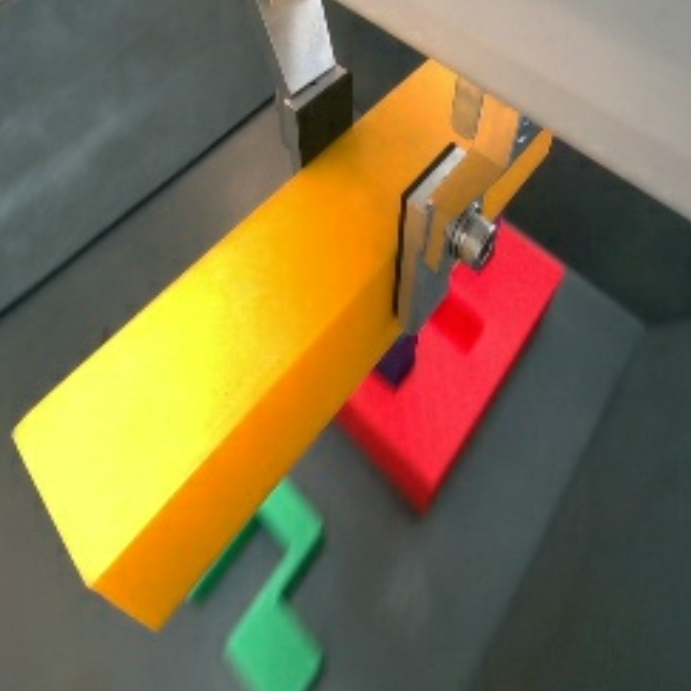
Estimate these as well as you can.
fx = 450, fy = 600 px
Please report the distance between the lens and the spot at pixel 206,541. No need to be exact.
116 mm
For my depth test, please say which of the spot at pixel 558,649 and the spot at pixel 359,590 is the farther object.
the spot at pixel 359,590
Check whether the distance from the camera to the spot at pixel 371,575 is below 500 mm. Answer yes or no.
yes
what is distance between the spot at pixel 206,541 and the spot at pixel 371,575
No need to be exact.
290 mm
